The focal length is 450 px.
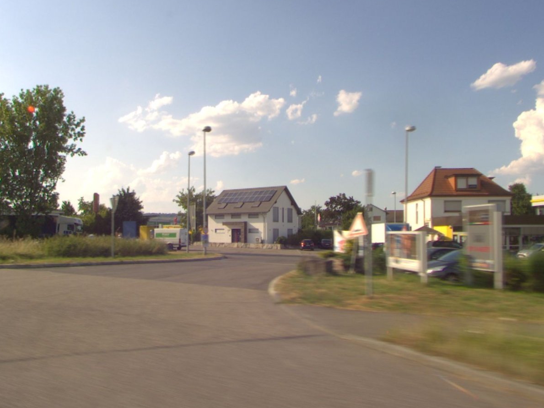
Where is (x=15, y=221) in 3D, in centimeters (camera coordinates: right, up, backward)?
(-3206, -206, -5246)

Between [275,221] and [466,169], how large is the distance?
27.3m

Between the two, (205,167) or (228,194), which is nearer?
(205,167)

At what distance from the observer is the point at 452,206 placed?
183 feet

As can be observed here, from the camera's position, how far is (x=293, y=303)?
943 centimetres

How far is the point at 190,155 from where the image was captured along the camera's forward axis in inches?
1508

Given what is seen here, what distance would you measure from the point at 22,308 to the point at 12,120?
44.2 metres

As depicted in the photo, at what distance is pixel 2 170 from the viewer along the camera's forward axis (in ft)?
143

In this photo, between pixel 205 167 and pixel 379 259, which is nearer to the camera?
pixel 379 259

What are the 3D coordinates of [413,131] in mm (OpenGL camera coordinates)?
(8688, 4364, -29895)

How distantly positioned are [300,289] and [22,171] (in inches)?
1698

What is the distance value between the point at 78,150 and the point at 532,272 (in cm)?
5105

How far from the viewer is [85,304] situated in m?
8.44

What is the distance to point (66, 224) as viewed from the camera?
173ft

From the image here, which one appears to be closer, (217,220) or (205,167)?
(205,167)

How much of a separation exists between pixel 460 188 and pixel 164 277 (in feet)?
162

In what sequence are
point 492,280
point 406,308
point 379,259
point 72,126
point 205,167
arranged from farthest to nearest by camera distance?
point 72,126 > point 205,167 > point 379,259 > point 492,280 > point 406,308

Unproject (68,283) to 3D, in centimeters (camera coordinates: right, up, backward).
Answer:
(-554, -208, -1154)

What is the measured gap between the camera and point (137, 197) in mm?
48120

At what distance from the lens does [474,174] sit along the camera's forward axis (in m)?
56.2

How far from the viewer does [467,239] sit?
12.0 meters

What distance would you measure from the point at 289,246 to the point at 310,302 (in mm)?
59500

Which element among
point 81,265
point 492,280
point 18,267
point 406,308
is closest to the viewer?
point 406,308
